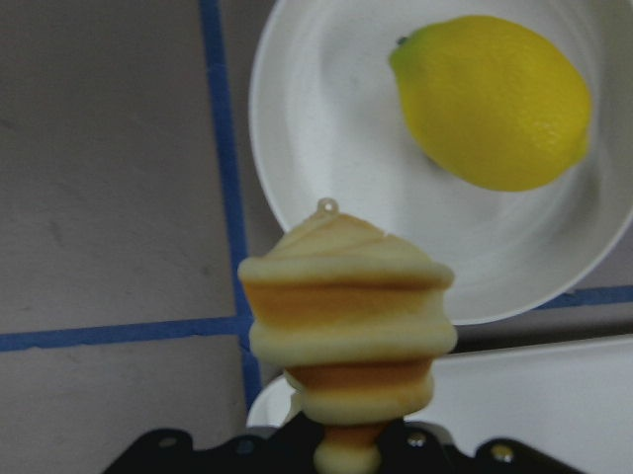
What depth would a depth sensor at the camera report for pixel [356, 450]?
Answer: 11.4 centimetres.
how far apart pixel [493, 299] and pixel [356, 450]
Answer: 15.2 centimetres.
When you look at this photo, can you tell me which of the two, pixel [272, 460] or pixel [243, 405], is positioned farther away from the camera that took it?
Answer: Pixel [243, 405].
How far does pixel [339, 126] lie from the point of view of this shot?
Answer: 24.1 centimetres.
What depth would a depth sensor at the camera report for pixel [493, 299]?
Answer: 24.0 centimetres.
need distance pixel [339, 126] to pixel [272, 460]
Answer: 17.5 centimetres.
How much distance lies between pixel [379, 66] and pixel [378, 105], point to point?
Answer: 1.9 centimetres.
